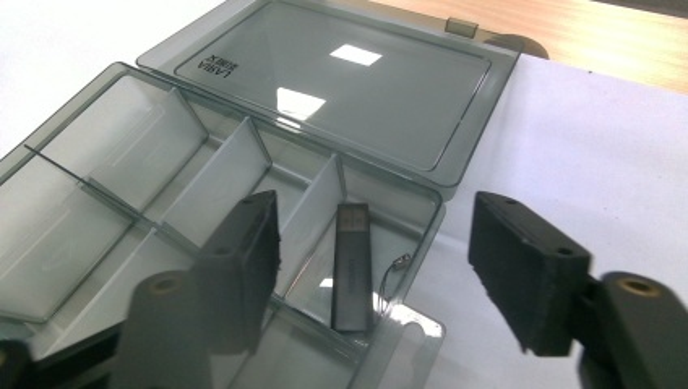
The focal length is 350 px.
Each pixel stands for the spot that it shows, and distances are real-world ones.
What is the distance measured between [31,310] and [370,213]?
164mm

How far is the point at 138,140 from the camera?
0.571 ft

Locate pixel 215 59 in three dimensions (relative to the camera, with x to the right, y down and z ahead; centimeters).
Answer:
(-8.4, -8.8, 22.9)

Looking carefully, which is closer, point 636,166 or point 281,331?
point 281,331

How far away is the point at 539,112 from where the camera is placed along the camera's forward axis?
201 mm

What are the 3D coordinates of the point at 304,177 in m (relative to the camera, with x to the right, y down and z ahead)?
(-0.022, -0.009, 0.194)

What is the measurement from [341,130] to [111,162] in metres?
0.12

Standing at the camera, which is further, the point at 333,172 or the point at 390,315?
the point at 333,172

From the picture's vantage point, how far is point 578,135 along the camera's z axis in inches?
7.54

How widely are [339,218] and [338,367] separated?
0.214 feet

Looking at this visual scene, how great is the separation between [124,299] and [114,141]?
0.12 meters

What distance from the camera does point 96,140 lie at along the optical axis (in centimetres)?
20.1

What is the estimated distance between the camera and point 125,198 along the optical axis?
0.18m

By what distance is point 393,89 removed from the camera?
21.7 centimetres

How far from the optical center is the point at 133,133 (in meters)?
0.17

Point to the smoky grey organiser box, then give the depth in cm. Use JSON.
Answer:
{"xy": [215, 177], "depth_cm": 16.1}

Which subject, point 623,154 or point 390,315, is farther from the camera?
point 623,154

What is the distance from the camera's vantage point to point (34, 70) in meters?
0.27

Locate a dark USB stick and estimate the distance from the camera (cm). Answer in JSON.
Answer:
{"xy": [352, 268], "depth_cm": 15.7}
